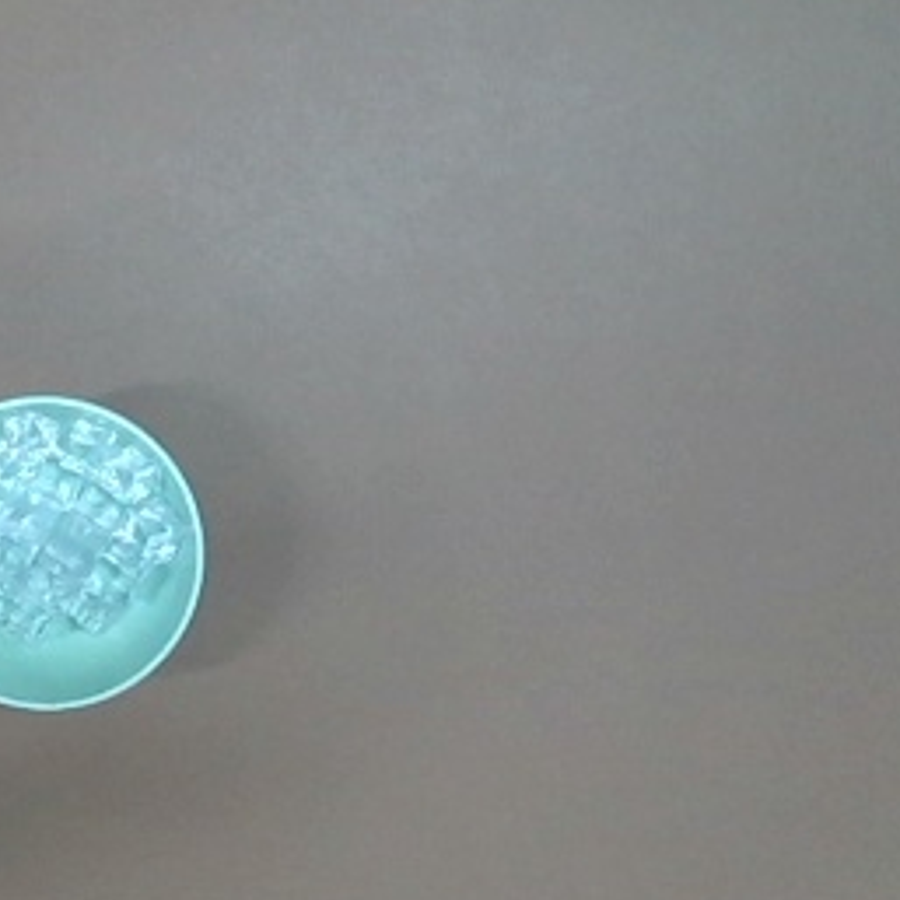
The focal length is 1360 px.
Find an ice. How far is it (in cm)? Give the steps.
Location: (43, 530)
Edge pixels: (40, 639), (84, 420)
Size in pixels = √((84 − 40)² + (639 − 420)²) = 223 px
Real size ≈ 10.1 cm
Depth = focal length × real size / size in pixels = 1360 × 10.1 / 223 = 61.6 cm
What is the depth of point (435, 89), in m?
0.600
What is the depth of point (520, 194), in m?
0.609
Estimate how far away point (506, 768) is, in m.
0.651
